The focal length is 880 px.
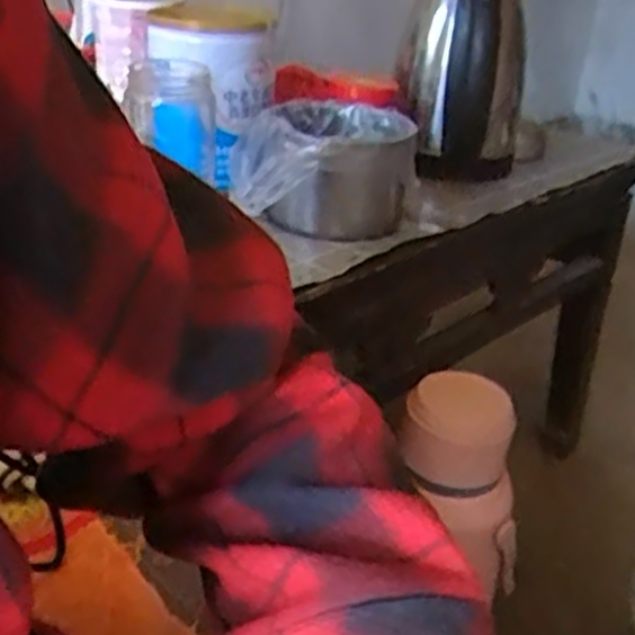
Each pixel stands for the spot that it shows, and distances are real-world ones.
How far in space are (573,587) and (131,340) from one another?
3.611 ft

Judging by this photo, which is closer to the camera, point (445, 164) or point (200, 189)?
point (200, 189)

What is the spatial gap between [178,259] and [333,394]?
8.5 cm

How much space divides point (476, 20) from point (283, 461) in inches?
28.14

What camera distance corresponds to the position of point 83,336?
26.1 cm

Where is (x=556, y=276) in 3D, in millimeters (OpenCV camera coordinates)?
(341, -58, 1253)

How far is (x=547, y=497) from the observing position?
4.458 feet

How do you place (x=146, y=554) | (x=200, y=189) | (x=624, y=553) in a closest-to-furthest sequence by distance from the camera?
1. (x=200, y=189)
2. (x=146, y=554)
3. (x=624, y=553)

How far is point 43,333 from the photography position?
24.6 cm

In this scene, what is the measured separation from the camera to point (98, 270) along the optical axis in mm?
262

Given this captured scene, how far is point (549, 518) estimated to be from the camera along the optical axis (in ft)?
4.392

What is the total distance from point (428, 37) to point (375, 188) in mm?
285

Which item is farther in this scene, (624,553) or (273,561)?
(624,553)

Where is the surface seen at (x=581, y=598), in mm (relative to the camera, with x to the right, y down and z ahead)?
(363, 386, 1193)

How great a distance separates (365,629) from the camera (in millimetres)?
254

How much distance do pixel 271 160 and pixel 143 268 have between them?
1.728ft

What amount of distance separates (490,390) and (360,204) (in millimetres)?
207

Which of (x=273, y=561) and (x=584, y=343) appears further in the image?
(x=584, y=343)

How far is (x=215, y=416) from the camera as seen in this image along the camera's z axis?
1.032 ft

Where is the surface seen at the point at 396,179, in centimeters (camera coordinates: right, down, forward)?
(7.4, -12.9, 82.5)

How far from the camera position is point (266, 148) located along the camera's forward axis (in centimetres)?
79.9

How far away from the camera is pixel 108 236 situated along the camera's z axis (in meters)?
0.264

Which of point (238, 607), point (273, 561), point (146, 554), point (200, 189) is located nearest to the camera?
point (273, 561)
